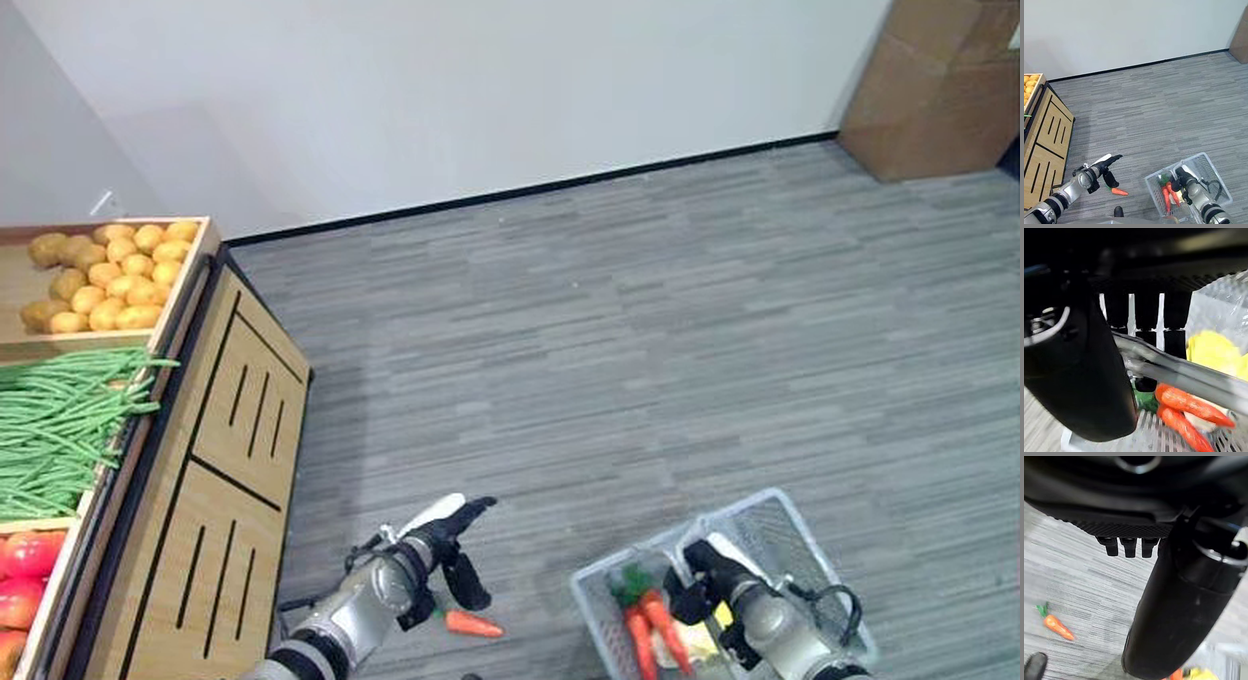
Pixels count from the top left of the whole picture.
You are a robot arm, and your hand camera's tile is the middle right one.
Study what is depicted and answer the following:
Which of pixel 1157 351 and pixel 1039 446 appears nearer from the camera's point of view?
pixel 1157 351

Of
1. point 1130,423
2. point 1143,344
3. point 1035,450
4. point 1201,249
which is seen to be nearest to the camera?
point 1201,249

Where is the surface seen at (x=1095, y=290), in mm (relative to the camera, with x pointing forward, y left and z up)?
(69, 14, 17)

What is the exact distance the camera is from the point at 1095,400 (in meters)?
0.067

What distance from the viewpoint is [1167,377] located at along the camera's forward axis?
0.114m

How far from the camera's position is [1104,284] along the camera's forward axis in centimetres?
6.6

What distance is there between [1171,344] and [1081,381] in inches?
3.36

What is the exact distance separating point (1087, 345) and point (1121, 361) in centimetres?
2.1

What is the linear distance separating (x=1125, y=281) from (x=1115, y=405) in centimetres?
4.6

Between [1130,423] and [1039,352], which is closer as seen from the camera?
[1039,352]

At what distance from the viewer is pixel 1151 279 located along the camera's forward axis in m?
0.063

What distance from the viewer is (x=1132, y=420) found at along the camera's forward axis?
3.47 inches

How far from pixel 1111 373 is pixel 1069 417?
0.024 meters

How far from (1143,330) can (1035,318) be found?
9.2 centimetres

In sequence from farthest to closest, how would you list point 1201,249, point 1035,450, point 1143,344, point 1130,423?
point 1035,450 > point 1143,344 > point 1130,423 > point 1201,249

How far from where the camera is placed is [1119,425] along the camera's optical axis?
82 mm

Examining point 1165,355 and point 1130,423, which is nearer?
point 1130,423

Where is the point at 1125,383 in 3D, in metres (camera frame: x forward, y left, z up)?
(0.076, 0.004, -0.017)

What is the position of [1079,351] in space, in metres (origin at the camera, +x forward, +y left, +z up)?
(0.056, 0.016, -0.003)

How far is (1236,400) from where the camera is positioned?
4.71 inches

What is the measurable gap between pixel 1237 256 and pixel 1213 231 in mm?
11

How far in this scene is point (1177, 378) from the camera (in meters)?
0.115

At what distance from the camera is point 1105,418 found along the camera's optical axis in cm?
7.5
